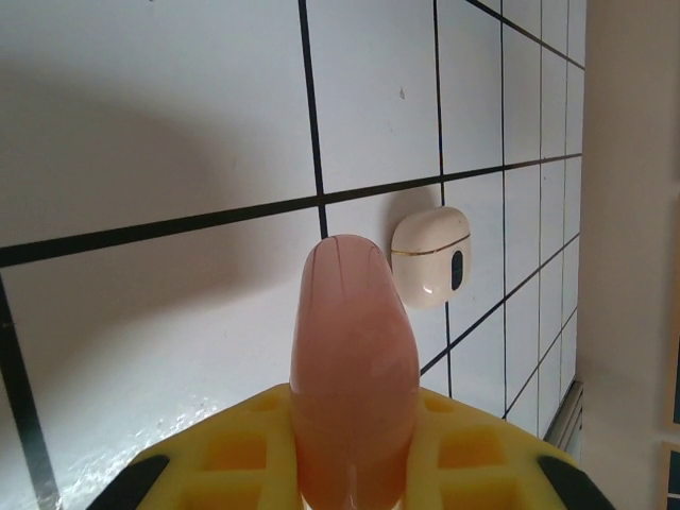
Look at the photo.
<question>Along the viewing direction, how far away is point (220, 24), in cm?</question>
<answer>11.8cm</answer>
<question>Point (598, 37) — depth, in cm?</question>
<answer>53.5cm</answer>
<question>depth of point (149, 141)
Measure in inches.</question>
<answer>4.1in</answer>
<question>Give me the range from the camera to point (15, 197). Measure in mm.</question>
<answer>85mm</answer>
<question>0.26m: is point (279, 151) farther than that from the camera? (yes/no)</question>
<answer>No</answer>
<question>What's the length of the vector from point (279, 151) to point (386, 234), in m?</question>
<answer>0.071m</answer>
